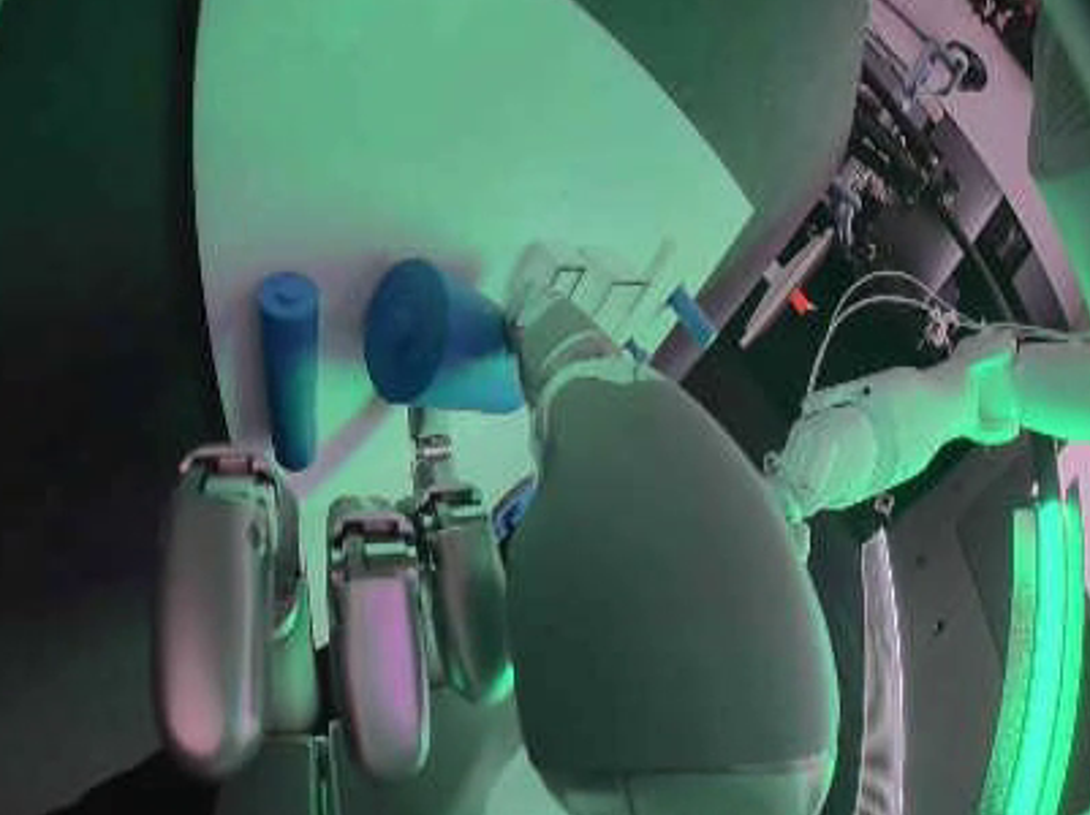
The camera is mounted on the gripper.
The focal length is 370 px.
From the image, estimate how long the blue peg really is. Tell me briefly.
Measured end to end, the blue peg is approximately 0.045 metres.
